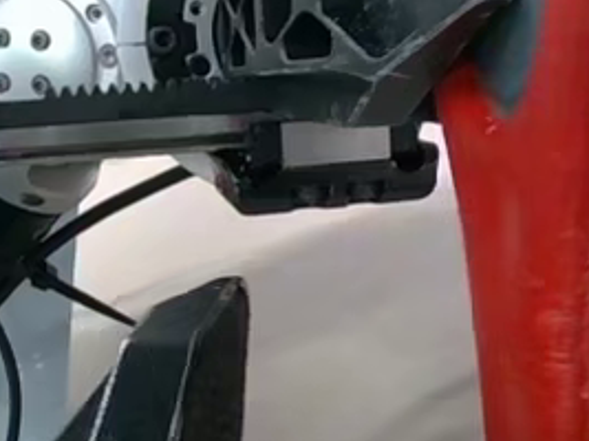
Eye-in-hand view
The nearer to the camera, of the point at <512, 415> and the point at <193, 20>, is the point at <512, 415>.
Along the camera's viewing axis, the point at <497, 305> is 7.3 cm out.
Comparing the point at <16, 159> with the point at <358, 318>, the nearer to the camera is the point at <16, 159>.
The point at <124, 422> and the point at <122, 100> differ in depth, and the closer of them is the point at <124, 422>.
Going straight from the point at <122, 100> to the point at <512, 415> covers 9.0 cm.
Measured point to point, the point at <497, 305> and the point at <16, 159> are 9.6 cm apart.
